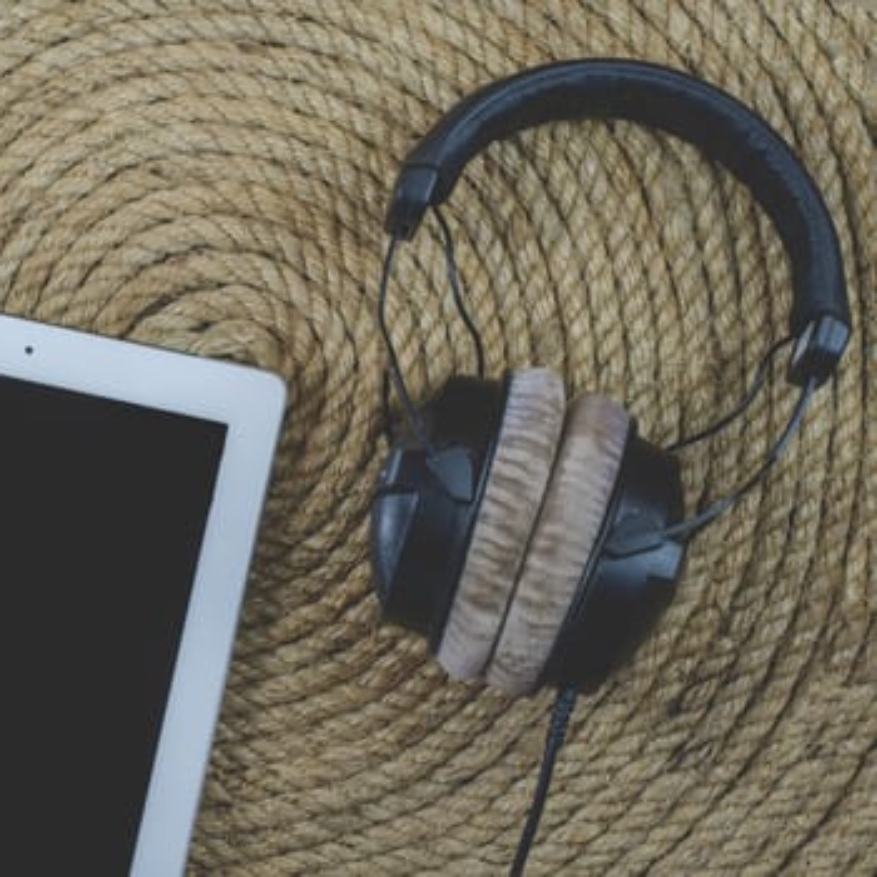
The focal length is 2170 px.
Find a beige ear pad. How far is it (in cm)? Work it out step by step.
Location: (504, 519)
Endpoints: (459, 677), (547, 369)
Apparent span = sqrt((547 - 459)**2 + (677 - 369)**2) = 320 px
Physical span ~ 10.4 cm
Depth = focal length * physical span / apparent span = 2170 * 10.4 / 320 = 70.5 cm
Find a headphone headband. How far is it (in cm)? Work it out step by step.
Location: (682, 121)
Endpoints: (462, 101), (838, 241)
Apparent span = sqrt((838 - 462)**2 + (241 - 101)**2) = 401 px
Physical span ~ 13.8 cm
Depth = focal length * physical span / apparent span = 2170 * 13.8 / 401 = 74.7 cm
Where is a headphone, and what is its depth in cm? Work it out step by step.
Location: (542, 467)
Endpoints: (482, 677), (682, 76)
Apparent span = sqrt((682 - 482)**2 + (677 - 76)**2) = 633 px
Physical span ~ 20.8 cm
Depth = focal length * physical span / apparent span = 2170 * 20.8 / 633 = 71.3 cm
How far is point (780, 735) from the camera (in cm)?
80.7
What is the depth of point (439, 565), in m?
0.716
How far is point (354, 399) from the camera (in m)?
0.803
